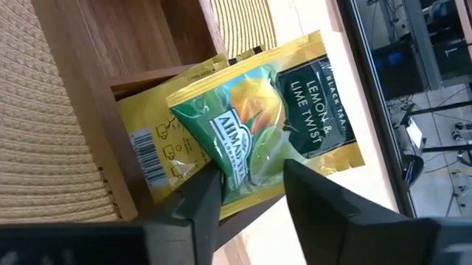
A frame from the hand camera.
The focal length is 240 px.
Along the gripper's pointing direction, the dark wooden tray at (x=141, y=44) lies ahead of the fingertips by 70 mm.
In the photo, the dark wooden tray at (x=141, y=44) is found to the left of the gripper.
